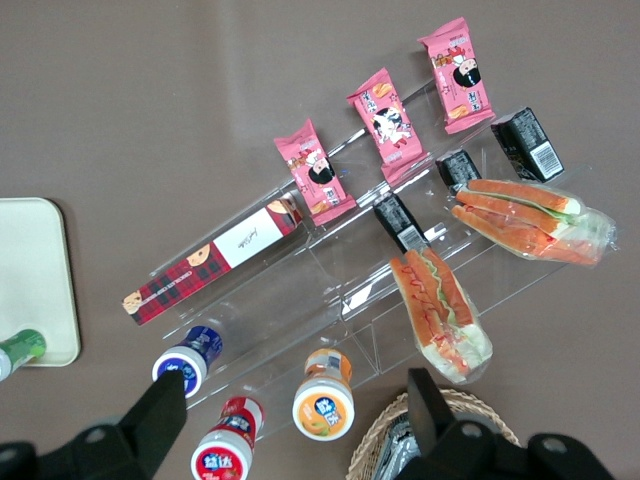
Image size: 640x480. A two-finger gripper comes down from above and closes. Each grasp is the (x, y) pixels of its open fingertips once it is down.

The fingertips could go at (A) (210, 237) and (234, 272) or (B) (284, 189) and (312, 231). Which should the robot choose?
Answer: A

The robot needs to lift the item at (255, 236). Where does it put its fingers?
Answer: [[201, 239], [228, 280]]

